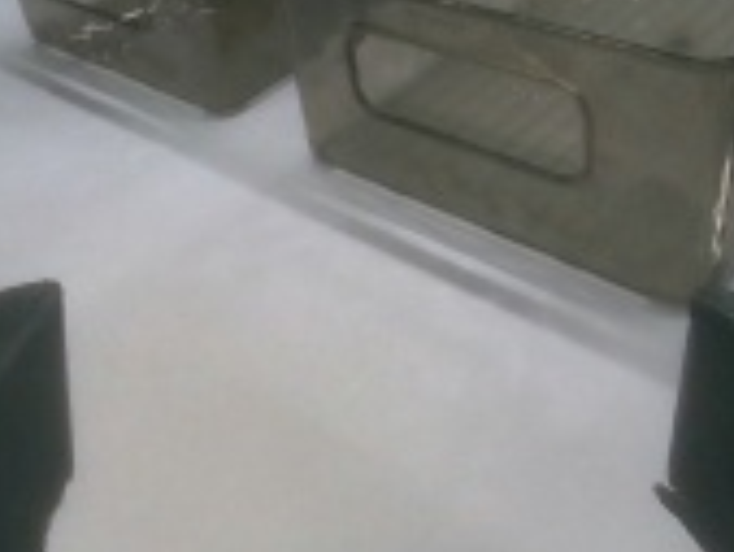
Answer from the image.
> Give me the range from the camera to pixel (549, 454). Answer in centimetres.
Pixel (549, 454) sits about 23.5cm away.
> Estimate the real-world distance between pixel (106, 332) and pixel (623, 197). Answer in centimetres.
15.6cm
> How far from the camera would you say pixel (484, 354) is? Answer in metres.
I'd say 0.263m.
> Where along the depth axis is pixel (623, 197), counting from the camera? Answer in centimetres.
The depth is 25.3cm.
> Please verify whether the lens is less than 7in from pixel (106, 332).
Nope.
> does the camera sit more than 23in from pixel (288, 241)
Nope.
